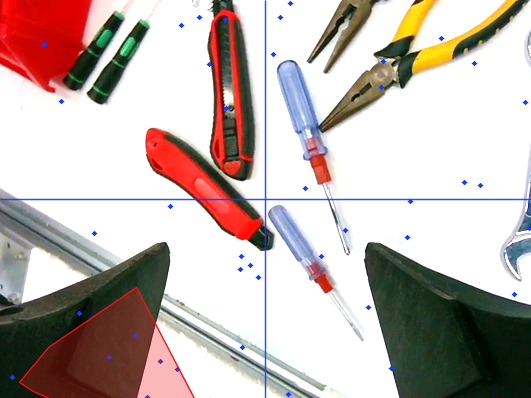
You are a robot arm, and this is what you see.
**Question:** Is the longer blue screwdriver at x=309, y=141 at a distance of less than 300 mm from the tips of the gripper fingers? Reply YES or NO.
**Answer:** YES

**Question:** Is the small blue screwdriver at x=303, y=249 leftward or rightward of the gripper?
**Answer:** right

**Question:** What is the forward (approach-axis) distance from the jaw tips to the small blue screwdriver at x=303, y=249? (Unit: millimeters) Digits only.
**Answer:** 69

